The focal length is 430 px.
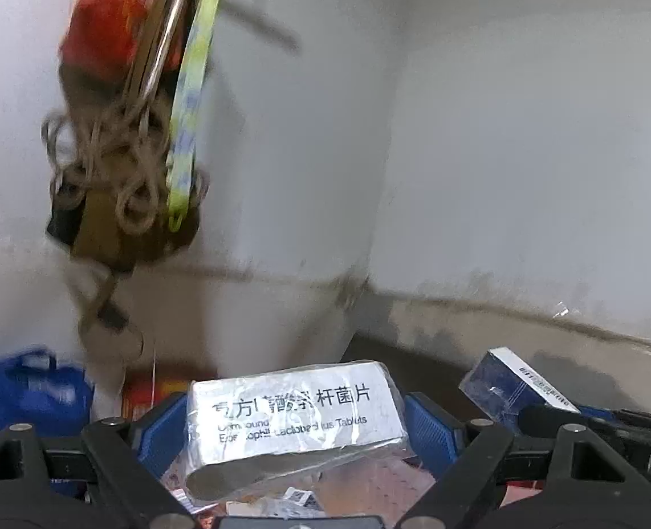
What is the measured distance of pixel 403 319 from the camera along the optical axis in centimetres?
134.6

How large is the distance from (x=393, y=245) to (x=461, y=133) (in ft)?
1.45

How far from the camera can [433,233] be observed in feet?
4.34

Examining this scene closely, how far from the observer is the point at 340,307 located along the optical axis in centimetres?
140.2

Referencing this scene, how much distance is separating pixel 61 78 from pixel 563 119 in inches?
50.85

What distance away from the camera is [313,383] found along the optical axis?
5.49 inches

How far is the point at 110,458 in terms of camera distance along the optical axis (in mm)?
76

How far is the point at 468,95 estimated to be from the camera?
50.83 inches

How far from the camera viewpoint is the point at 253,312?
1.15 metres

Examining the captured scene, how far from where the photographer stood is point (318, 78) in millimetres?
1220

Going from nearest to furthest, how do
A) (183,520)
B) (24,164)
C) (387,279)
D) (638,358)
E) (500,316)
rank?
1. (183,520)
2. (24,164)
3. (638,358)
4. (500,316)
5. (387,279)

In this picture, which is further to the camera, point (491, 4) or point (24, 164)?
point (491, 4)

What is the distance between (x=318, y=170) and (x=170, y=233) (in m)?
0.65

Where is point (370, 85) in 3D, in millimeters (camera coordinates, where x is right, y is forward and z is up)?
(163, 1383, 624)

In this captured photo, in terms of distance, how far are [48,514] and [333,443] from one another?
0.09 metres

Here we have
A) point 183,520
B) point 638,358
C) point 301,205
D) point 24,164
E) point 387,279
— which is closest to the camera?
point 183,520

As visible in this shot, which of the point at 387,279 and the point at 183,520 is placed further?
the point at 387,279

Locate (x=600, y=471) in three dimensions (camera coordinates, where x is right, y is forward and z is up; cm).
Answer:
(6.5, 7.4, -4.5)

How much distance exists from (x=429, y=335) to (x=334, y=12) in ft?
3.56

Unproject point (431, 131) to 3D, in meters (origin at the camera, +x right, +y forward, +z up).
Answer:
(0.363, 1.377, 0.457)

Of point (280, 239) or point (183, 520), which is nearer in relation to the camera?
point (183, 520)

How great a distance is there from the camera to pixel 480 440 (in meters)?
0.09

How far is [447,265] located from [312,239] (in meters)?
0.42
